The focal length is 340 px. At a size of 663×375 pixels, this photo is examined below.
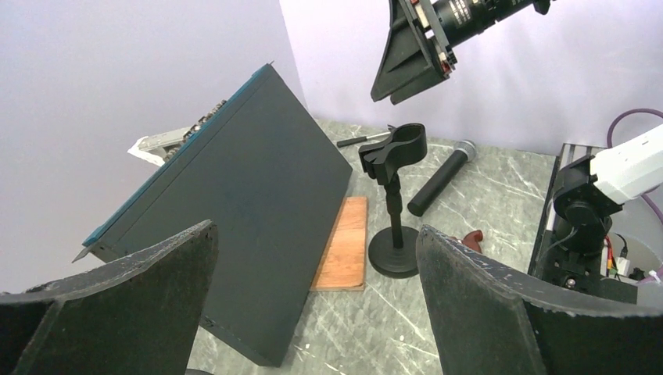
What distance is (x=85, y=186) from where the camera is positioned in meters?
0.615

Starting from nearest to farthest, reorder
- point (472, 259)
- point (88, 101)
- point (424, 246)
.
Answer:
1. point (472, 259)
2. point (424, 246)
3. point (88, 101)

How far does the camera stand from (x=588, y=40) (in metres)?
0.595

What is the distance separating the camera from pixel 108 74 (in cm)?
60.2

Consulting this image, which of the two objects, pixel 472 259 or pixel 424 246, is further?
pixel 424 246

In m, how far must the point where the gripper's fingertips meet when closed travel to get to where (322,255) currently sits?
0.483

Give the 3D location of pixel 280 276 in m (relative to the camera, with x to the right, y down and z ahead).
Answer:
(-0.077, 0.132, 0.516)

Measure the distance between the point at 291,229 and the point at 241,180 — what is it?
0.390 feet

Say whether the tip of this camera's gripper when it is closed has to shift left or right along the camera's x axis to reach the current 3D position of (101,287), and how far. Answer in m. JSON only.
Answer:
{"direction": "left", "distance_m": 0.047}

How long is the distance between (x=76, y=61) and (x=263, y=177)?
14.72 inches

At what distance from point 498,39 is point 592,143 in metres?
0.299

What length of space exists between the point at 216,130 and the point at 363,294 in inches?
13.81

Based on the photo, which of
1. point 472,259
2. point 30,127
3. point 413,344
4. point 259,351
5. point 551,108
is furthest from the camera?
point 551,108

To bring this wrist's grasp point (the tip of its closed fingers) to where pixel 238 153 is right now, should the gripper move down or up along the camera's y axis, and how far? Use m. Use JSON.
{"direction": "up", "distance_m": 0.073}

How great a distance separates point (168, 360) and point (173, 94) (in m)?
0.718

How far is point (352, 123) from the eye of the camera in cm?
103.6

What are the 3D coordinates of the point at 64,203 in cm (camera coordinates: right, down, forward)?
(-47.3, 2.5, 59.3)

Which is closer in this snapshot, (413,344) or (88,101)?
(413,344)

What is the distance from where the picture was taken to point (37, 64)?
52.1 centimetres

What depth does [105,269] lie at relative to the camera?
0.091 meters

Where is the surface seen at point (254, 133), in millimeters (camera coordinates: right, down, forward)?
(-127, -94, 561)

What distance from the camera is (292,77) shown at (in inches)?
39.51

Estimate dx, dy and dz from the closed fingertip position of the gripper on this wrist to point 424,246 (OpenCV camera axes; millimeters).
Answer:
(44, 5, -13)

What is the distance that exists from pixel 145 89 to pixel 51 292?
701mm

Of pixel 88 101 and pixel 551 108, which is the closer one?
pixel 88 101

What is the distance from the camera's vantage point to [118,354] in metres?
0.080

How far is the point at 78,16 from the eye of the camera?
54.8 centimetres
